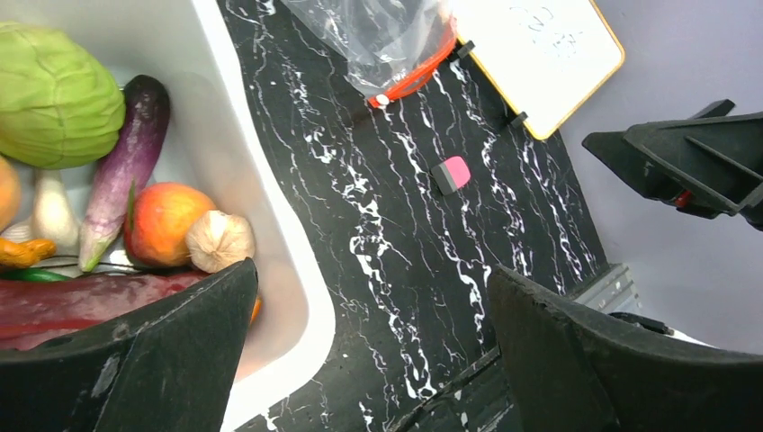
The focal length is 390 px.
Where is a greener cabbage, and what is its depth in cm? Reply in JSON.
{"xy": [62, 99], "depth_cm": 24.5}
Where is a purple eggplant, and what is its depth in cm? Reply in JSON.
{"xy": [125, 166], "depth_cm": 30.7}
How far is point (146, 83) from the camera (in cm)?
32.5
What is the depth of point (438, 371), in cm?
48.4
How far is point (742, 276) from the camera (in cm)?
64.2
